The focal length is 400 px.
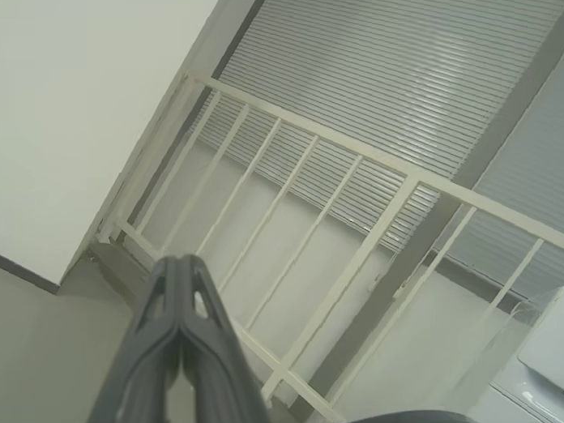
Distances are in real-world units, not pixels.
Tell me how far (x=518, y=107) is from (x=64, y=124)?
1193mm

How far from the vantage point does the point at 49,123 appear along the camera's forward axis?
1.030 m

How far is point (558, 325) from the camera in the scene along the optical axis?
44.6 cm

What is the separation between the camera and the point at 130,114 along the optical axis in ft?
3.591

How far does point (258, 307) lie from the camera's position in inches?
49.87

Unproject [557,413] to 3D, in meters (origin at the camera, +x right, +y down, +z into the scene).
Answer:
(0.256, 0.191, 0.437)

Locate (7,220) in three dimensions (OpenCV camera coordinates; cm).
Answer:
(-81.6, 3.3, 106.0)

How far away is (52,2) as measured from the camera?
0.945m

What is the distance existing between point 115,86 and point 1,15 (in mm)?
358

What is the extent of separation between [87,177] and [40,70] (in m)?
0.329

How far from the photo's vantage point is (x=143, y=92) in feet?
3.566

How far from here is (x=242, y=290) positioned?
51.10 inches

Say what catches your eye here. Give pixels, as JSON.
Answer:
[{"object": "pale railing", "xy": [328, 136]}]

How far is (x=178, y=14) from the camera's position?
1050 millimetres
